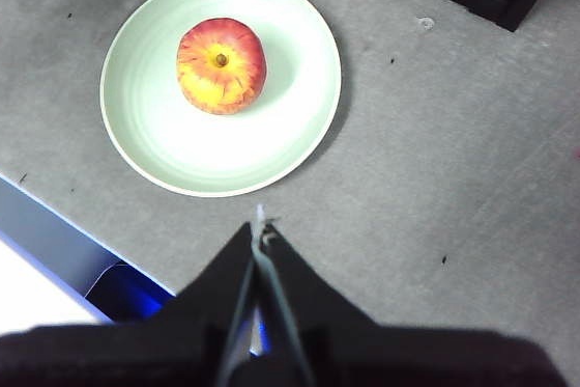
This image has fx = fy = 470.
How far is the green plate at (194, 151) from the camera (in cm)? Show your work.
Physical span ~ 20.0 cm
Edges: (100, 84), (340, 84)
Apparent span = 340 - 100 = 240 px
Distance from the camera = focal length * physical span / apparent span = 470 * 20.0 / 240 = 39.2 cm
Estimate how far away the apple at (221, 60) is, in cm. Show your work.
Physical span ~ 7.2 cm
Edges: (221, 18), (221, 113)
Apparent span = 113 - 18 = 95 px
Distance from the camera = focal length * physical span / apparent span = 470 * 7.2 / 95 = 35.6 cm
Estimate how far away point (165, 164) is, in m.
0.38
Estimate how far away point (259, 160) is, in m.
0.38
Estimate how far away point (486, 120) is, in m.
0.37
